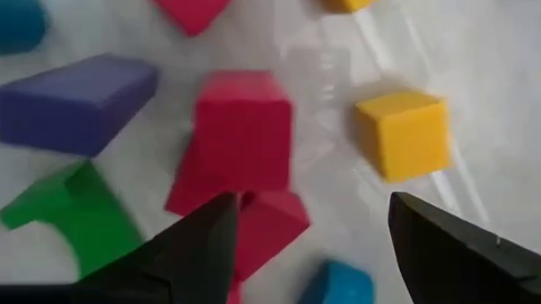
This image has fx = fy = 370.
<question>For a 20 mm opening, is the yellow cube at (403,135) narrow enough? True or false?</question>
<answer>False</answer>
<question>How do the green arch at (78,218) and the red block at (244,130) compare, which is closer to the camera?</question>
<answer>The red block</answer>
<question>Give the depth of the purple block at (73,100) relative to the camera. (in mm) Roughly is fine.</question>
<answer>88 mm</answer>
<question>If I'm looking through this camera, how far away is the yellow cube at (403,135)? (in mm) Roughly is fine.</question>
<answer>151 mm</answer>
